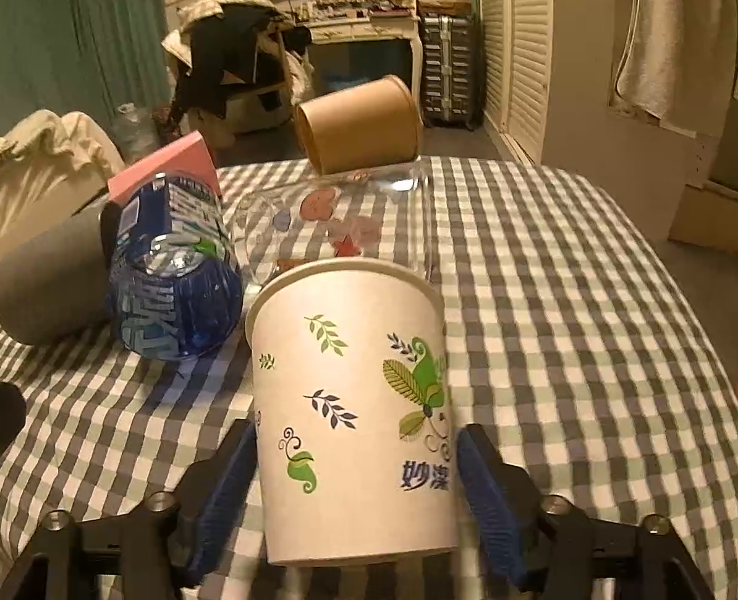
> In this picture, how far from the camera is the surface at (x=415, y=158)?
32.4 cm.
> Of the surface at (x=287, y=251) and the surface at (x=225, y=489), which sits deeper in the scene?
The surface at (x=287, y=251).
> What's the camera depth reading for the surface at (x=495, y=263)?
22.6 cm.
> Which of the surface at (x=175, y=251) or the surface at (x=496, y=342) is the shorter distance from the camera?
The surface at (x=175, y=251).
